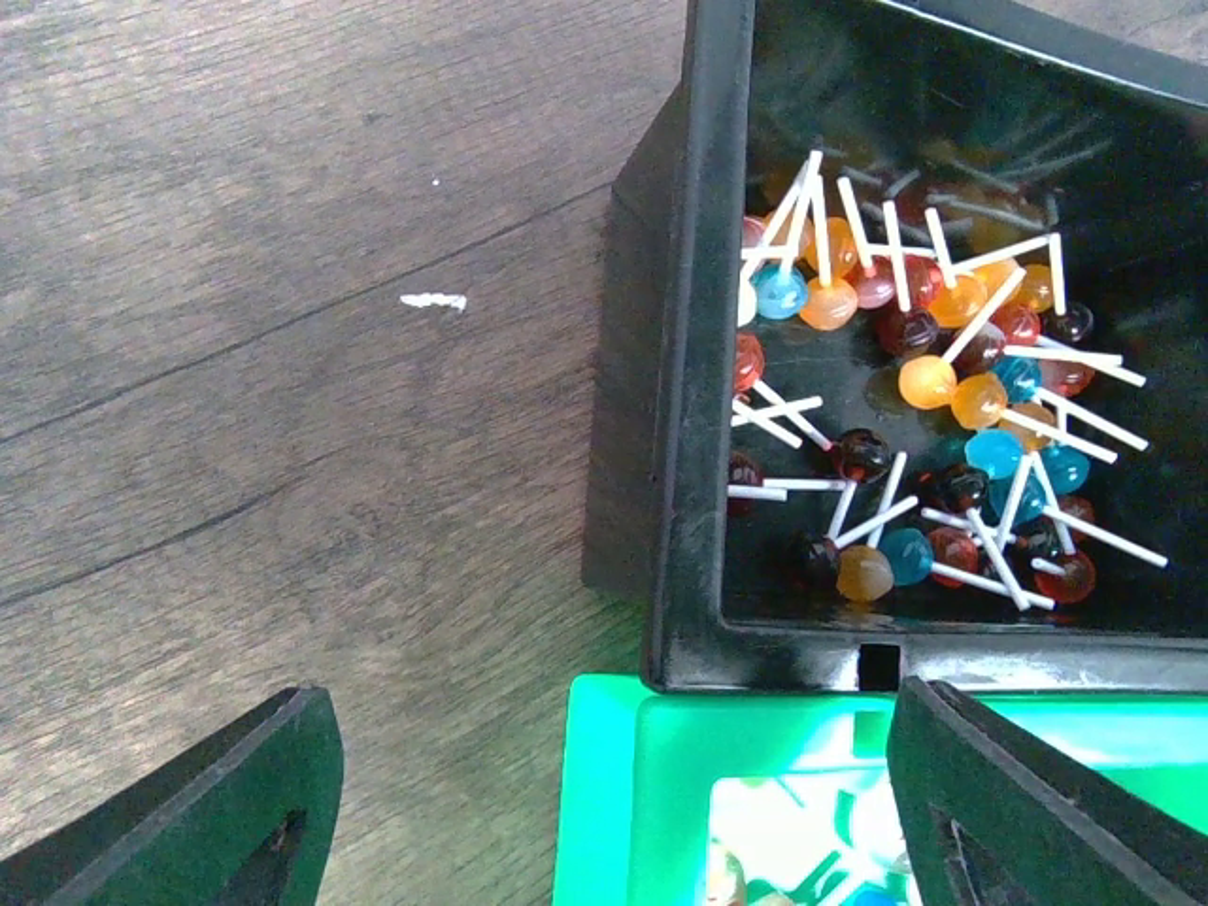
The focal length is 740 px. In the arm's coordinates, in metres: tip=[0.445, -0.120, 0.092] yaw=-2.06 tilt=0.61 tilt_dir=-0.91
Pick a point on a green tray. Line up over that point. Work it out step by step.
Green tray: at (648, 755)
Going straight down, the gripper lands at: (605, 719)
Gap right in the picture ≈ 0.005 m
Gap up in the picture ≈ -0.004 m
Picture right, in the arm's axes = (cos(yaw), sin(yaw)) = (cos(-2.06), sin(-2.06)) = (-0.470, -0.883)
Picture up, in the arm's axes = (-sin(yaw), cos(yaw)) = (0.883, -0.470)
Move = gap right * picture right + gap up * picture up = 0.005 * (-0.470, -0.883) + (-0.004) * (0.883, -0.470) = (-0.006, -0.003) m
New position = tip + move = (0.445, -0.120) + (-0.006, -0.003) = (0.439, -0.123) m
Length of the move = sqrt((-0.006)^2 + (-0.003)^2) = 0.007 m
Lined up before the move (within 0.02 m)? 0.007 < 0.02, so yes
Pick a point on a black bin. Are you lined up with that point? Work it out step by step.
Black bin: at (786, 76)
Going straight down, the gripper lands at: (605, 719)
Gap right in the picture ≈ 0.040 m
Gap up in the picture ≈ 0.112 m
Picture right, in the arm's axes = (cos(yaw), sin(yaw)) = (cos(-2.06), sin(-2.06)) = (-0.470, -0.883)
Picture up, in the arm's axes = (-sin(yaw), cos(yaw)) = (0.883, -0.470)
Move = gap right * picture right + gap up * picture up = 0.040 * (-0.470, -0.883) + 0.112 * (0.883, -0.470) = (0.080, -0.088) m
New position = tip + move = (0.445, -0.120) + (0.080, -0.088) = (0.525, -0.208) m
Length of the move = sqrt(0.080^2 + (-0.088)^2) = 0.119 m
Lined up (within 0.02 m)? 0.119 >= 0.02, so no
